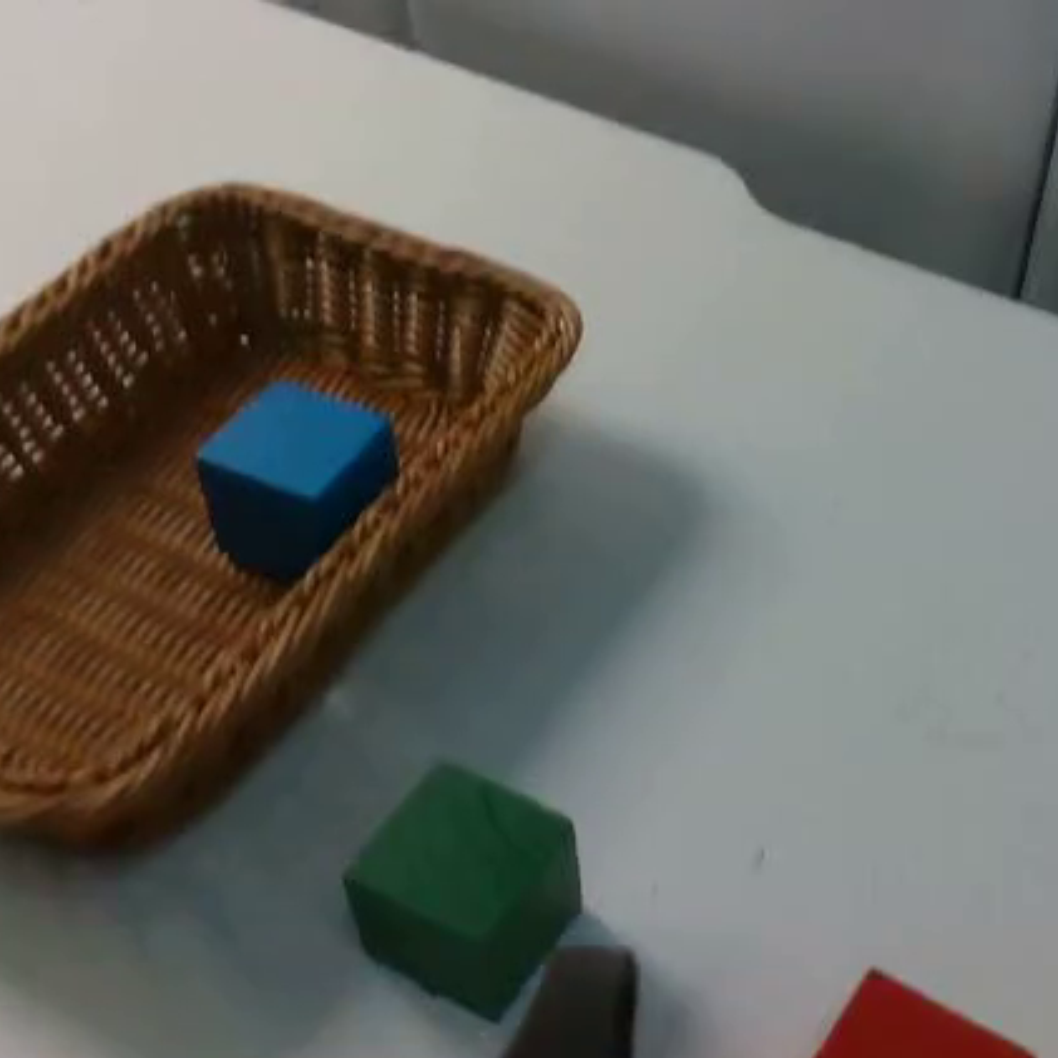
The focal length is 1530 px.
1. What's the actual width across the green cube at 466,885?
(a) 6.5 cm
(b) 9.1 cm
a
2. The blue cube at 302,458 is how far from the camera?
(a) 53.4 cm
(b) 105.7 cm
a
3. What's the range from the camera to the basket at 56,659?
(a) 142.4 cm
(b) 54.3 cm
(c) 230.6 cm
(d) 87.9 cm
b
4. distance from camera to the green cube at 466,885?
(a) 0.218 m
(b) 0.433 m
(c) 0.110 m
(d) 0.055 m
b
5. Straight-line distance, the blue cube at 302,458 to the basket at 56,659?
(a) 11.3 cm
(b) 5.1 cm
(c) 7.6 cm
a
